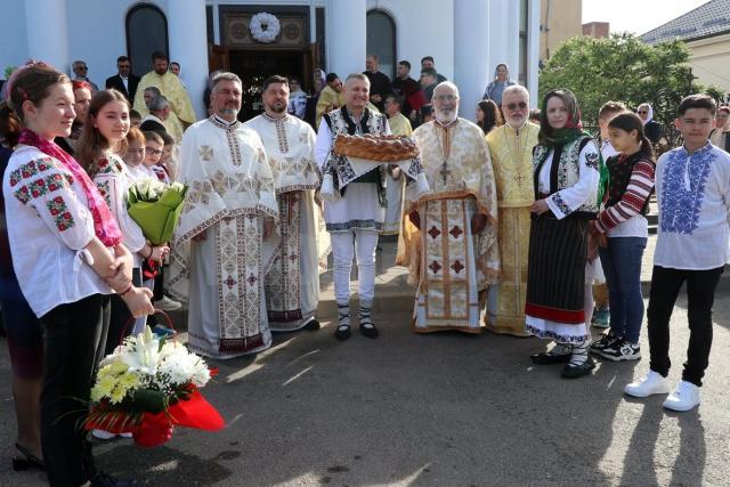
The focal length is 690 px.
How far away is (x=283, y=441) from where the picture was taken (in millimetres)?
4035

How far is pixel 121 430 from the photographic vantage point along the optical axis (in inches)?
128

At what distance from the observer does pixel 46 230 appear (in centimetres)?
291

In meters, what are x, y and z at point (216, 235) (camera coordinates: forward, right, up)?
(5.46, -1.17, 0.06)

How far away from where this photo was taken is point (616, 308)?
217 inches

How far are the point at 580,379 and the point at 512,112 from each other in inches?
90.2

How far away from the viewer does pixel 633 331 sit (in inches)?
213

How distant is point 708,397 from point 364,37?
889cm

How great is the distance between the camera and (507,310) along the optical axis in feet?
20.2

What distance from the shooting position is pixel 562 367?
17.3ft

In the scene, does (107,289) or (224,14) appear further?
(224,14)

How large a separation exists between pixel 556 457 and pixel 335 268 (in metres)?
2.85

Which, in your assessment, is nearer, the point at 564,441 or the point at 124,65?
the point at 564,441

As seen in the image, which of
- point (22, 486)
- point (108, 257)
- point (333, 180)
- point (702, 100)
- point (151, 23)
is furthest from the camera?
point (151, 23)

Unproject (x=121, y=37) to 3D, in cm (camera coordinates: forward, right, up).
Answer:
(1406, -494, 419)

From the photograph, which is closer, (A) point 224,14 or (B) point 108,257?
(B) point 108,257

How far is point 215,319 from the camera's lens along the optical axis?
18.5 ft

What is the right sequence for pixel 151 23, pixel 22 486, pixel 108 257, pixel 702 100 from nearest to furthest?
1. pixel 108 257
2. pixel 22 486
3. pixel 702 100
4. pixel 151 23

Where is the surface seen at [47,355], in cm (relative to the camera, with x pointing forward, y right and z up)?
(300, -137, -48)

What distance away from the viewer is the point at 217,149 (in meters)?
5.39

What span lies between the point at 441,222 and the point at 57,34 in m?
9.01

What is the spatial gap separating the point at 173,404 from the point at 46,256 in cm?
97

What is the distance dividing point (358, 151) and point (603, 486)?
3127mm
